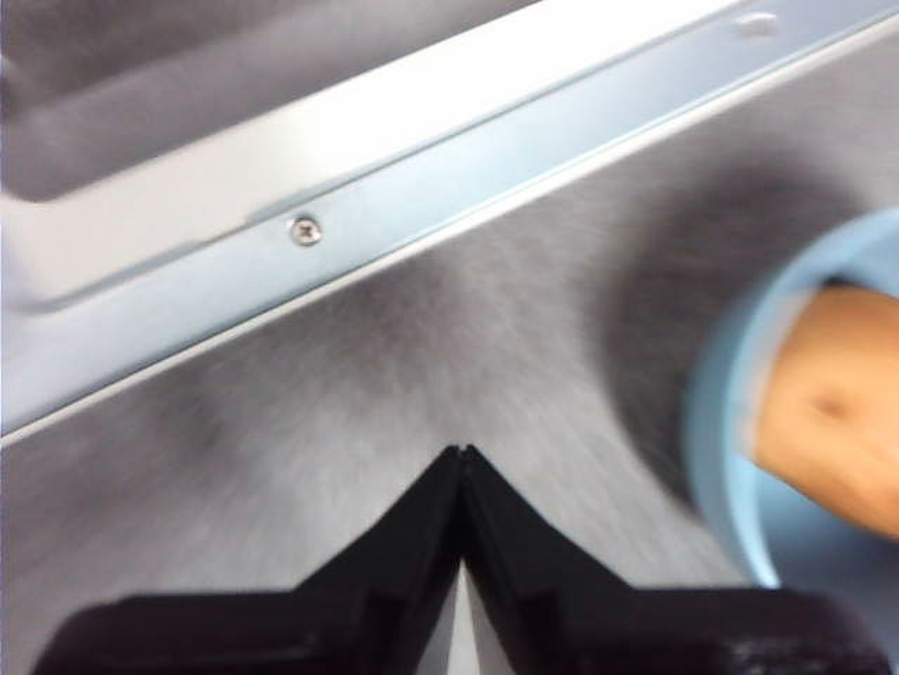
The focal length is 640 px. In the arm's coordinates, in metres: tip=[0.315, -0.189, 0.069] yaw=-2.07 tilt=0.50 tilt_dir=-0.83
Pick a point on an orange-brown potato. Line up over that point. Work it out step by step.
Orange-brown potato: pixel (829, 422)
Going straight down, the gripper lands at: (425, 463)
Offset right in the picture ≈ 0.097 m
Offset up in the picture ≈ 0.012 m
Picture right, in the arm's axes = (cos(yaw), sin(yaw)) = (cos(-2.07), sin(-2.07)) = (-0.479, -0.878)
Picture up, in the arm's axes = (-sin(yaw), cos(yaw)) = (0.878, -0.479)
Move = offset right × picture right + offset up × picture up = 0.097 × (-0.479, -0.878) + 0.012 × (0.878, -0.479) = (-0.036, -0.091) m
Target = tip + move = (0.315, -0.189) + (-0.036, -0.091) = (0.279, -0.280) m
Distance to move = √((-0.036)² + (-0.091)²) = 0.098 m
Lined up before the move (within 0.02 m)? 0.098 ≥ 0.02, so no
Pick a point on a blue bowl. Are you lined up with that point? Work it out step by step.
Blue bowl: pixel (784, 540)
Going straight down, the gripper lands at: (425, 463)
Offset right in the picture ≈ 0.114 m
Offset up in the picture ≈ -0.025 m
Picture right, in the arm's axes = (cos(yaw), sin(yaw)) = (cos(-2.07), sin(-2.07)) = (-0.479, -0.878)
Picture up, in the arm's axes = (-sin(yaw), cos(yaw)) = (0.878, -0.479)
Move = offset right × picture right + offset up × picture up = 0.114 × (-0.479, -0.878) + (-0.025) × (0.878, -0.479) = (-0.077, -0.088) m
Target = tip + move = (0.315, -0.189) + (-0.077, -0.088) = (0.238, -0.277) m
Distance to move = √((-0.077)² + (-0.088)²) = 0.117 m
Lined up (within 0.02 m)? 0.117 ≥ 0.02, so no
